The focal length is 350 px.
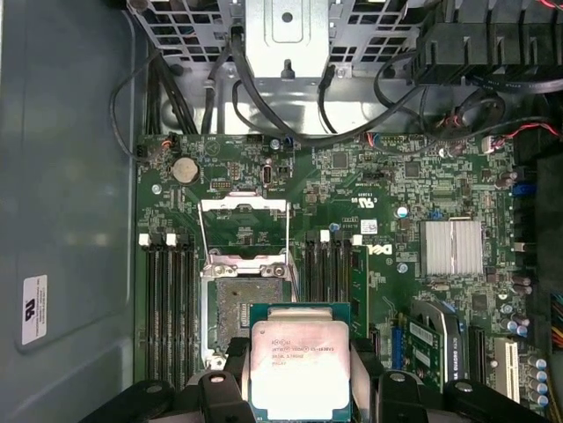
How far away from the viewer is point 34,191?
162 millimetres

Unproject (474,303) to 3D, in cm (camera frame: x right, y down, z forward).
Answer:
(15.4, 7.0, 27.4)

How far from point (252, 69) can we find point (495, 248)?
231mm

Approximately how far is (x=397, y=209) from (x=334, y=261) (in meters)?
0.07

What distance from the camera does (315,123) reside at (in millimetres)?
295

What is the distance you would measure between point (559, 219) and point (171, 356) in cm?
29.4

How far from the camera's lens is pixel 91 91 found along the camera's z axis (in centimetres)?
21.4

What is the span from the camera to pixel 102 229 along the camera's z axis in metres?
0.23

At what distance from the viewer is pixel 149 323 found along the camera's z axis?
10.61 inches

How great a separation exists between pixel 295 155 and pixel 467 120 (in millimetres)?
148

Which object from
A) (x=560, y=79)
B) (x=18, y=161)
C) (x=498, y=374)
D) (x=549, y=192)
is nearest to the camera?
(x=18, y=161)

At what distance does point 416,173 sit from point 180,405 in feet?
0.79

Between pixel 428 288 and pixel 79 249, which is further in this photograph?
pixel 428 288

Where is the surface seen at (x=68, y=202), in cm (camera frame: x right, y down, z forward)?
(-11.6, -0.7, 19.0)

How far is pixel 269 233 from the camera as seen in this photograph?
0.28m

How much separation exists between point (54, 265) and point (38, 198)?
0.121 ft

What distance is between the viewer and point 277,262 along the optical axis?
271 millimetres

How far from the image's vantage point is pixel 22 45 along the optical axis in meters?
0.15

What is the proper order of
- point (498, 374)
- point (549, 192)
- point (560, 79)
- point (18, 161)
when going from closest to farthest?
point (18, 161) < point (560, 79) < point (549, 192) < point (498, 374)

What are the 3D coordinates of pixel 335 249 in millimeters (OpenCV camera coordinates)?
(43, 27, 270)

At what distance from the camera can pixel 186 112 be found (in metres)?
0.29

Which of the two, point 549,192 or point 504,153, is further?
point 504,153
